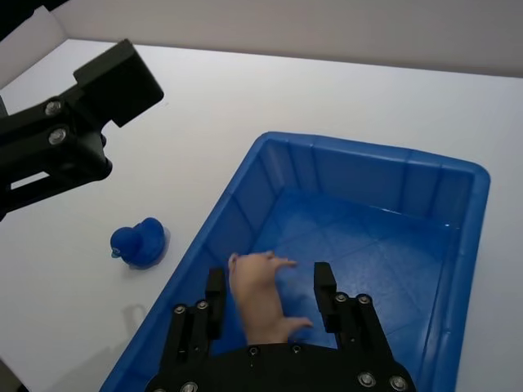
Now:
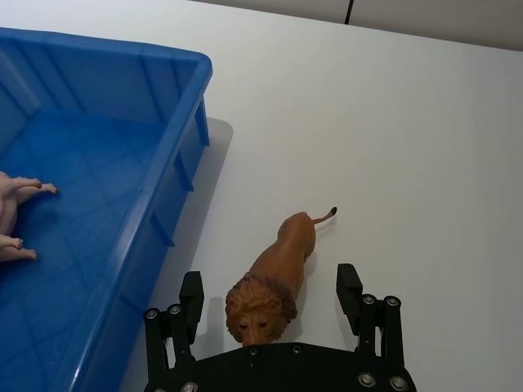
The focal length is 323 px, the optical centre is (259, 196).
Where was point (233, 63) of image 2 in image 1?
[466, 142]
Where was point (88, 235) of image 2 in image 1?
hidden
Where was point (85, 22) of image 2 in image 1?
[307, 97]
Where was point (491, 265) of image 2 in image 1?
out of view
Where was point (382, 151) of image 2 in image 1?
out of view
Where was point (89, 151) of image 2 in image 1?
[331, 235]
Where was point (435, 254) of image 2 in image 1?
out of view
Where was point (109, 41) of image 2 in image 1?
[373, 146]
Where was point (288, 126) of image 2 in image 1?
out of view
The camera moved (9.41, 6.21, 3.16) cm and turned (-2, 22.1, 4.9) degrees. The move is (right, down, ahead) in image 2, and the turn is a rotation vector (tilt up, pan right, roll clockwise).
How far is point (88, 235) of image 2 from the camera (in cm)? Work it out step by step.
Match in image 1: hidden, so can't triangulate
Estimated depth ≈ 22.6 cm
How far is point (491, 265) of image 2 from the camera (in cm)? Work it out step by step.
Match in image 1: out of view, so can't triangulate
Estimated depth ≈ 22.1 cm
